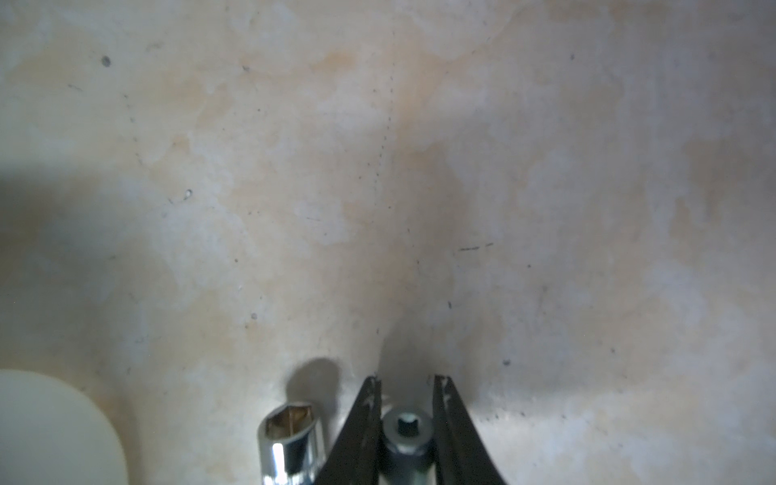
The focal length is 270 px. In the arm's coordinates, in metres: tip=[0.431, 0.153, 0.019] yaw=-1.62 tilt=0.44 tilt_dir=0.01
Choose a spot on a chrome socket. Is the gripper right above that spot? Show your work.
Chrome socket: at (292, 440)
Where the gripper would land: (400, 392)
Gap right in the picture ≈ -0.034 m
Gap up in the picture ≈ -0.008 m
Picture right, in the arm's axes = (cos(yaw), sin(yaw)) = (cos(-1.62), sin(-1.62)) = (-0.049, -0.999)
Picture up, in the arm's axes = (-sin(yaw), cos(yaw)) = (0.999, -0.049)
Move = gap right × picture right + gap up × picture up = -0.034 × (-0.049, -0.999) + (-0.008) × (0.999, -0.049) = (-0.006, 0.034) m
New position = tip + move = (0.431, 0.153) + (-0.006, 0.034) = (0.425, 0.187) m
Distance to move = √((-0.006)² + 0.034²) = 0.035 m
Lined up (within 0.02 m)? 0.035 ≥ 0.02, so no
